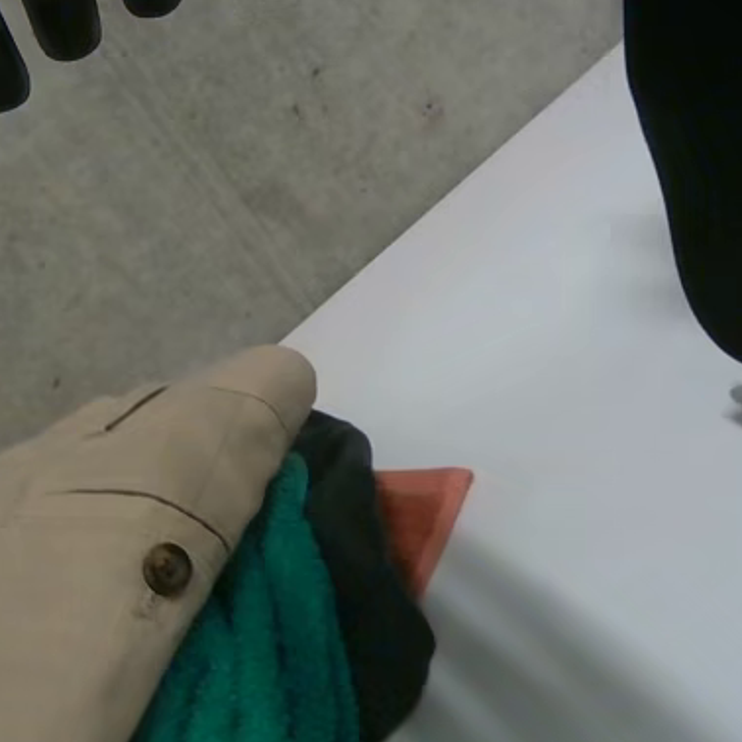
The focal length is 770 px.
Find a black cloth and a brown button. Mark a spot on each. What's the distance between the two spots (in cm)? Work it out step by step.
Black cloth: at (389, 644), depth ≈ 27.0 cm
Brown button: at (167, 566), depth ≈ 23.2 cm
Offset across the image ≈ 8.3 cm
Depth offset = 27.0 - 23.2 = 3.8 cm
Distance = sqrt(offset across the image^2 + depth offset^2) = sqrt(8.3^2 + 3.8^2) = 9.1 cm
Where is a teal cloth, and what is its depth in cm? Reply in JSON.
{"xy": [260, 678], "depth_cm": 23.9}
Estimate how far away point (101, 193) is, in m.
0.633
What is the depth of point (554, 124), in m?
0.712
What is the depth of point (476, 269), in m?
0.544
